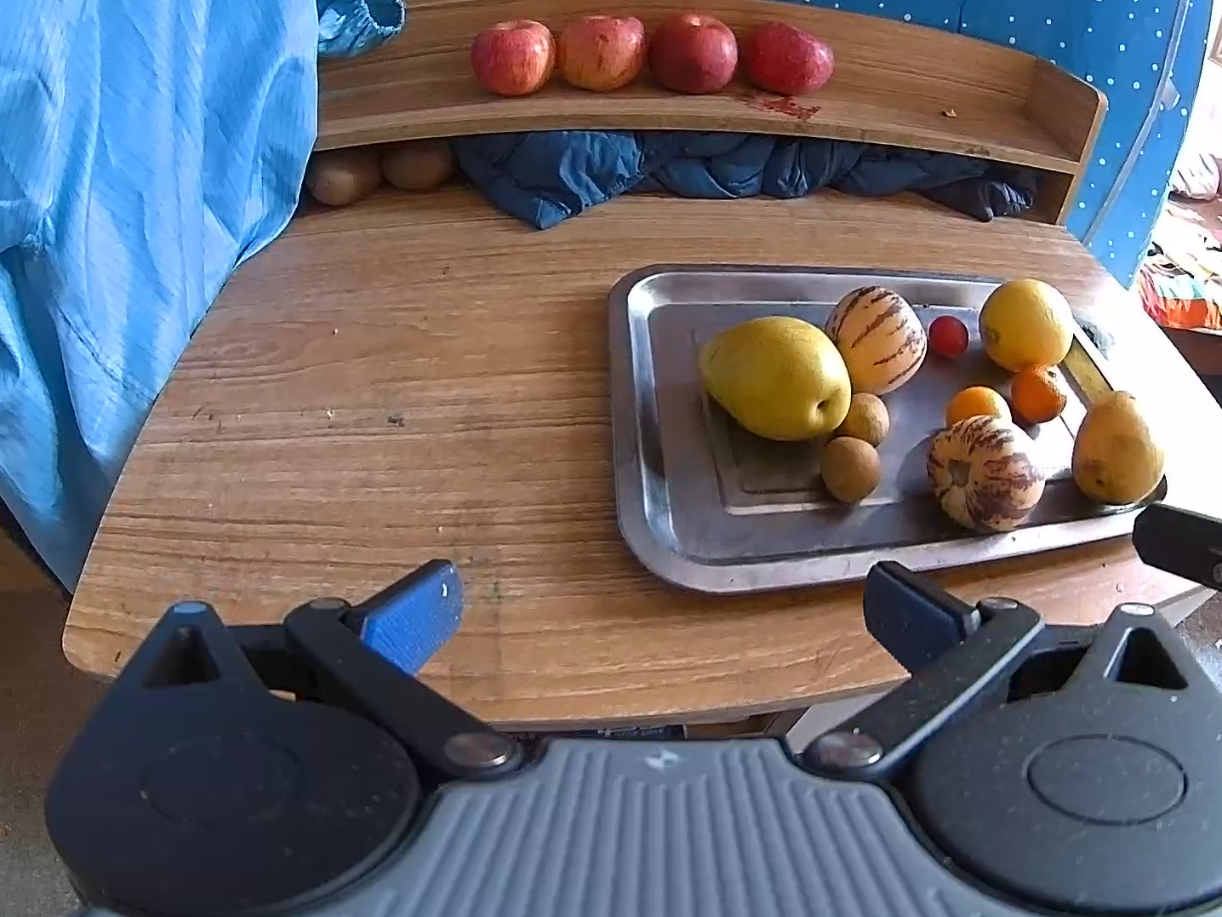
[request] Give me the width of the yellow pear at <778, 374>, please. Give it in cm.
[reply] approx. 5.9 centimeters
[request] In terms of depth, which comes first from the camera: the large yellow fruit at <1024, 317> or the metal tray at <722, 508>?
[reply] the metal tray
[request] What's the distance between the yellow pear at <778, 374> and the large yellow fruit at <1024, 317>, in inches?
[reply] approx. 6.5 inches
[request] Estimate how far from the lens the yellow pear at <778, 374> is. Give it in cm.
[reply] approx. 25.7 centimeters
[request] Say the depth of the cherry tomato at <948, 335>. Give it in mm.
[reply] approx. 333 millimeters
